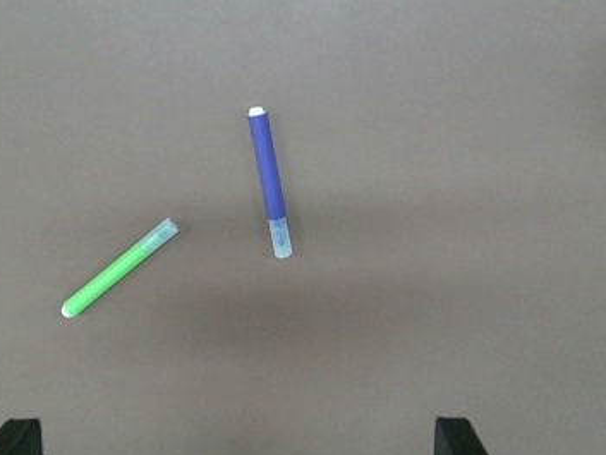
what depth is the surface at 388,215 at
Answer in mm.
587
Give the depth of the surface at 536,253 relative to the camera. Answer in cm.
59.7
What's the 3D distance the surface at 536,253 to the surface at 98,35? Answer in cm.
42.3
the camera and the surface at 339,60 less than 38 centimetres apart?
no
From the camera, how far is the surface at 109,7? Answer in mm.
535
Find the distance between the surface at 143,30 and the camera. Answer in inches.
21.3
